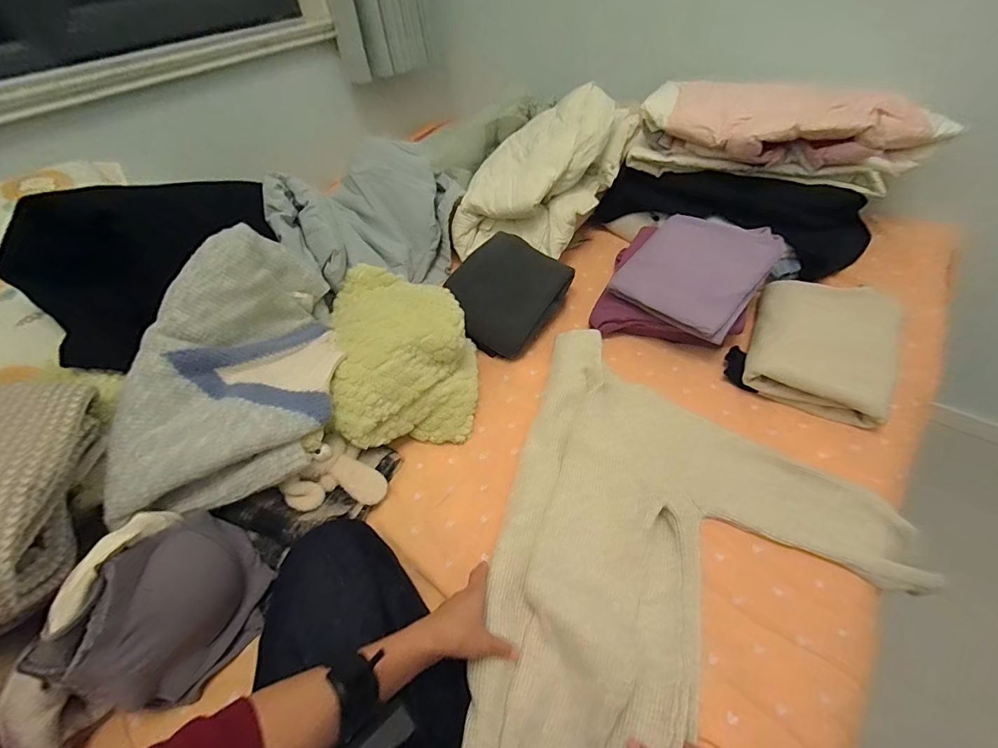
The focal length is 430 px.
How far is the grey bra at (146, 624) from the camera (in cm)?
50.6
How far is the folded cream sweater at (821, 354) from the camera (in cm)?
72.4
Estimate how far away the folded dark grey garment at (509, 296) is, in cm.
87.1
